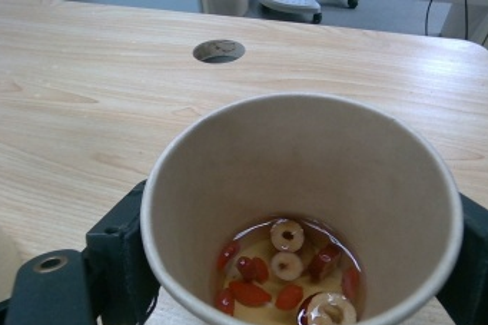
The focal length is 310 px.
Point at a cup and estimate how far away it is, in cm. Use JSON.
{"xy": [305, 153], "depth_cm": 11.1}
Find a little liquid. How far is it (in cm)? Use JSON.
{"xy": [289, 282], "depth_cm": 11.8}
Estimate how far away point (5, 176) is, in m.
0.187
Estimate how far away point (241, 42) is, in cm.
31.0
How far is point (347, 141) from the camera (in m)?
0.098
